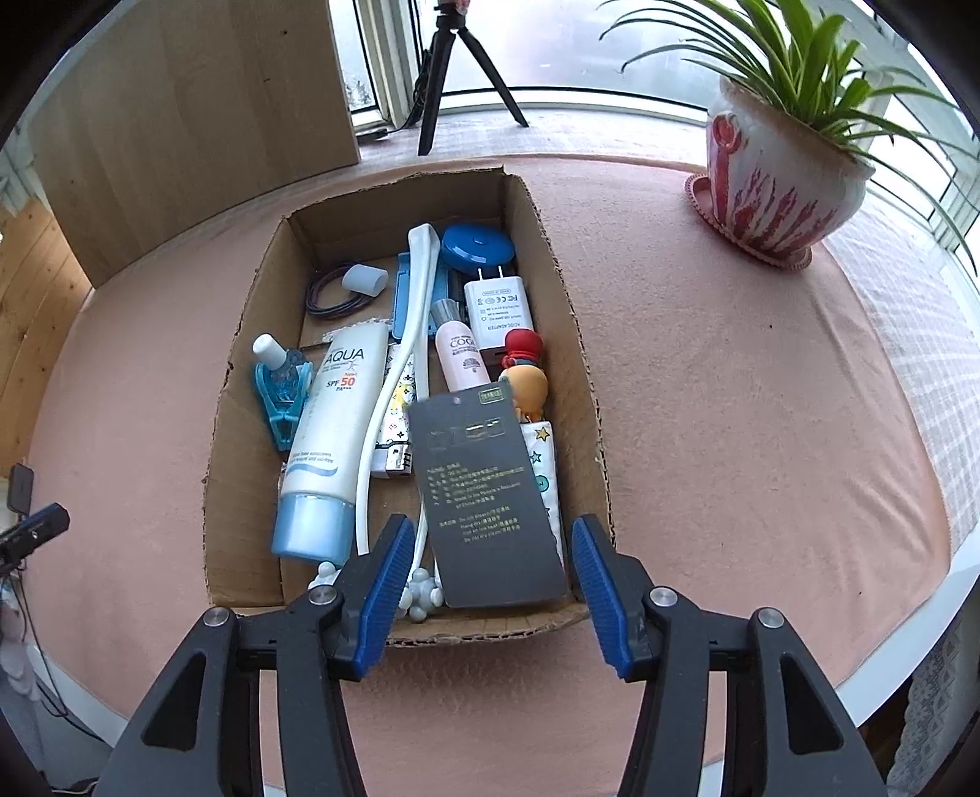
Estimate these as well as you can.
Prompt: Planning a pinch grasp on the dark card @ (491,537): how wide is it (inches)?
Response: 1.9 in

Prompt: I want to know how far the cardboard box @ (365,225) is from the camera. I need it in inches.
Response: 9.3 in

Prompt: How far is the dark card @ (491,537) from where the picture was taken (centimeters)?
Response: 15.0 cm

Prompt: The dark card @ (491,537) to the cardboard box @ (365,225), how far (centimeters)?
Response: 22.8 cm

